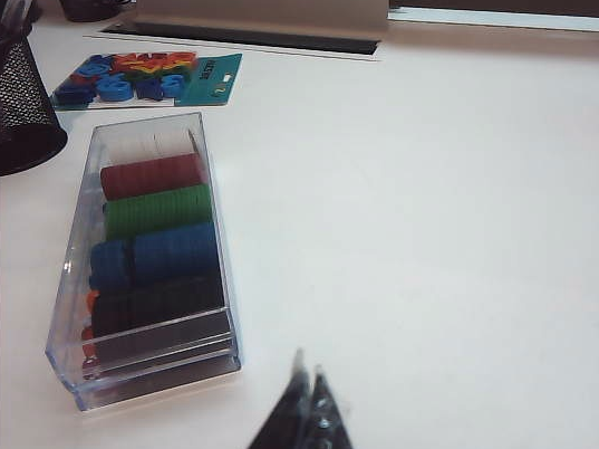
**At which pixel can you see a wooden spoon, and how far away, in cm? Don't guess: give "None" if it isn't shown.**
None

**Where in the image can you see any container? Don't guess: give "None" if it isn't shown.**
21,108

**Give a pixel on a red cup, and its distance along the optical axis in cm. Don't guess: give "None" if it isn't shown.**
None

